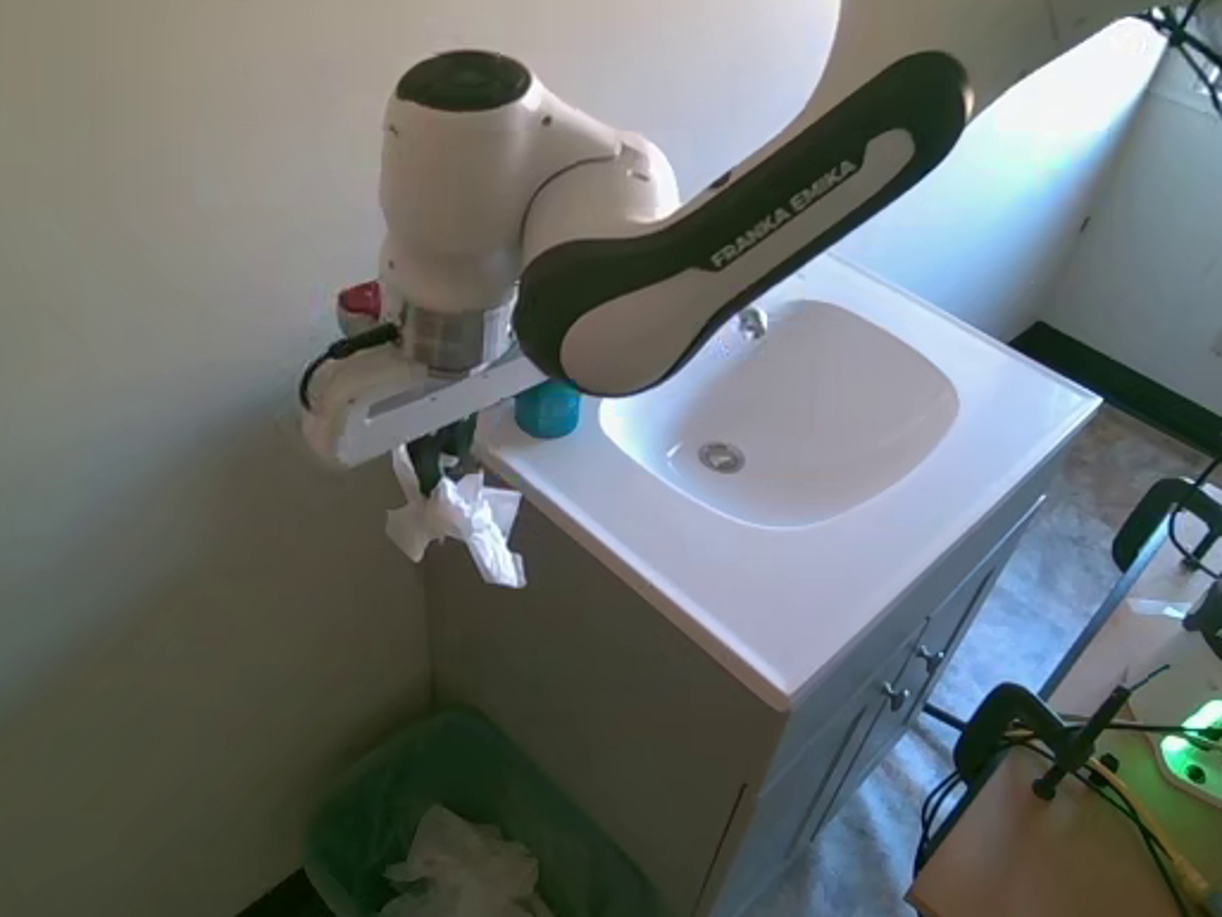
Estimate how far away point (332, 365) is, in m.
0.571
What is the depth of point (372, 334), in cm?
57.9
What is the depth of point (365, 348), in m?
0.578
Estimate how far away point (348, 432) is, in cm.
59.9
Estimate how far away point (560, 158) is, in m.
0.522
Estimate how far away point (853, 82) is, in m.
0.435
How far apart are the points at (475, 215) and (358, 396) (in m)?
0.144
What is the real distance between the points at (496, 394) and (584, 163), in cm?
20.9
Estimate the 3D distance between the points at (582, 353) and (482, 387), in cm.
20.1
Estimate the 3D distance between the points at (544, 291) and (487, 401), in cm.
21.8
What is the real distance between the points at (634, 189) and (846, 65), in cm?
13.1
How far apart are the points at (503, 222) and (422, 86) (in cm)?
8.0
